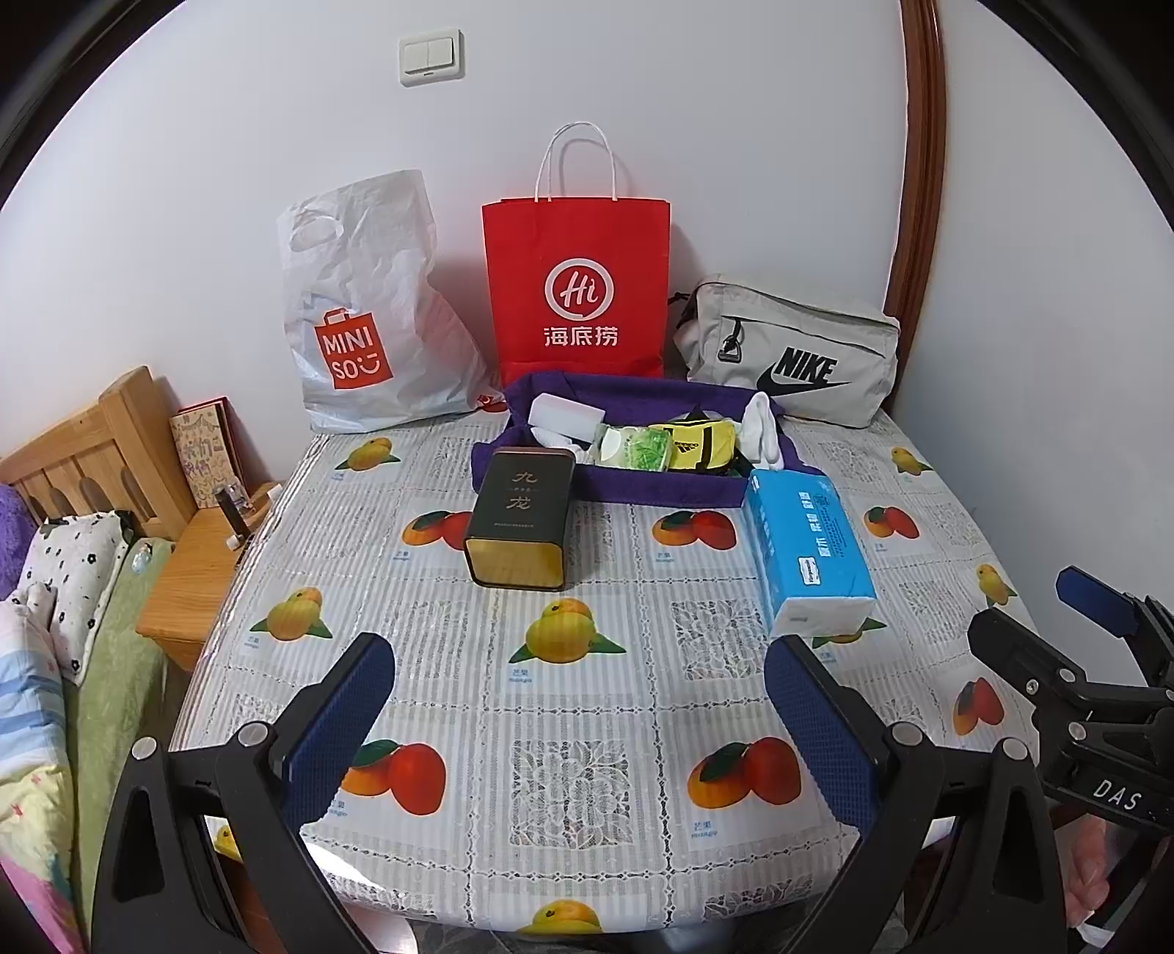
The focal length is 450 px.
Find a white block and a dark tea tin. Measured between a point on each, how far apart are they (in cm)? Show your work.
White block: pixel (563, 414), depth ≈ 50.4 cm
Dark tea tin: pixel (522, 518), depth ≈ 35.5 cm
Gap in the image plane ≈ 11.8 cm
Depth gap = 50.4 − 35.5 = 14.9 cm
Distance = √(gap in the image plane² + depth gap²) = √(11.8² + 14.9²) = 19.0 cm
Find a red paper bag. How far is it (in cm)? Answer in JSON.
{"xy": [580, 294], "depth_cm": 52.2}
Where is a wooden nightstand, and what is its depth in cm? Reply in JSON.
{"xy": [198, 565], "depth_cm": 60.4}
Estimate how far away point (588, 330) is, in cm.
55.8
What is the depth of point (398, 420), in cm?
54.8
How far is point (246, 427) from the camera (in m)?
0.704
